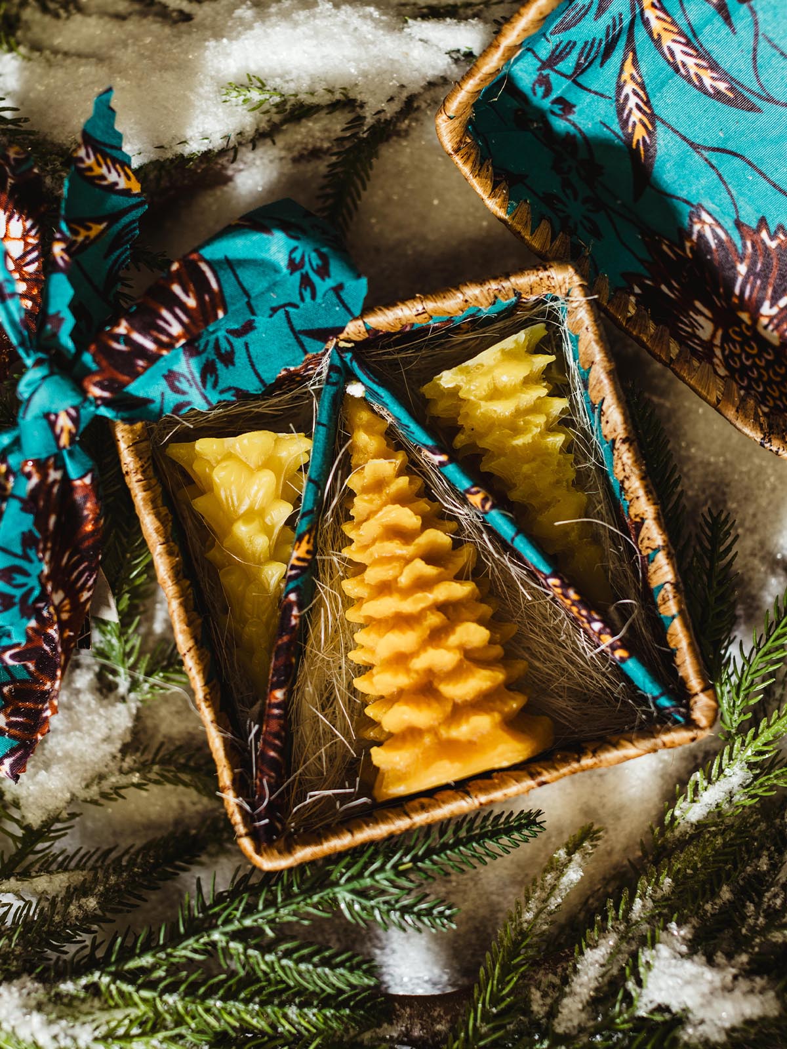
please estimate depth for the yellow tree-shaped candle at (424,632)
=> about 30.6cm
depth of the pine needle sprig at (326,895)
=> about 32.7cm
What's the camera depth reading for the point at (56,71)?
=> about 36.1cm
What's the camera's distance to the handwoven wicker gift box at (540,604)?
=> about 33.9cm
